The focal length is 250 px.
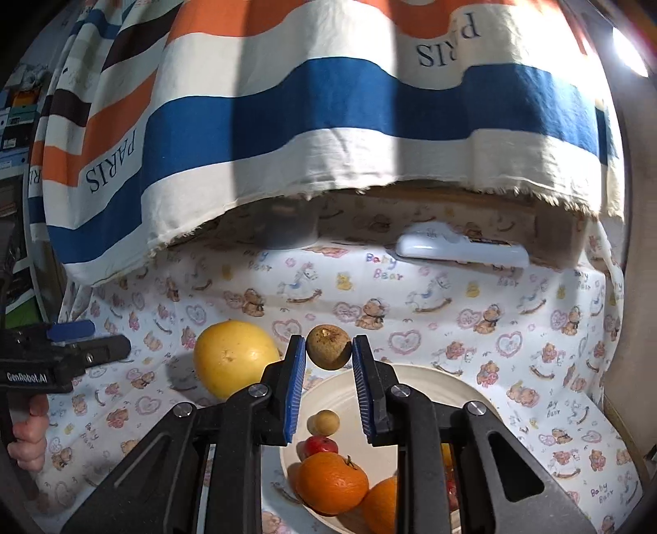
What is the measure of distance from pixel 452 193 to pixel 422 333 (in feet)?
0.741

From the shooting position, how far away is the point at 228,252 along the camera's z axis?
27.2cm

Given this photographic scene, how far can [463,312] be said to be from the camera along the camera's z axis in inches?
9.23

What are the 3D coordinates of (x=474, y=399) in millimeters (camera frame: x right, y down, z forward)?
(146, 123, 201)

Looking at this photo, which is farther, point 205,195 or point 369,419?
point 205,195

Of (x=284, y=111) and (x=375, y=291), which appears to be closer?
(x=284, y=111)

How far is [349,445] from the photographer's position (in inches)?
7.16

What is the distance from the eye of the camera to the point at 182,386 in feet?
0.804

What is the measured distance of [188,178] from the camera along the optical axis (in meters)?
0.161

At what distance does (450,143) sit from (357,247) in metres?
0.162

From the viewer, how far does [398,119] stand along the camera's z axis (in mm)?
201

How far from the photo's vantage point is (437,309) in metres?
0.239

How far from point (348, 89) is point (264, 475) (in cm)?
30.8

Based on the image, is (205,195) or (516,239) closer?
(205,195)

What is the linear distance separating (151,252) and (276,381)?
15.7 centimetres

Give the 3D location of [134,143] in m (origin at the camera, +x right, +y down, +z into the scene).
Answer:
(-0.233, -0.160, 0.202)

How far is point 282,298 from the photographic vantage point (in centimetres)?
26.7

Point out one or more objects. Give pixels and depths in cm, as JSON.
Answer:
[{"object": "small brown fruit", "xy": [329, 347], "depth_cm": 11.9}, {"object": "plate", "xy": [431, 382], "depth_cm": 23.7}]
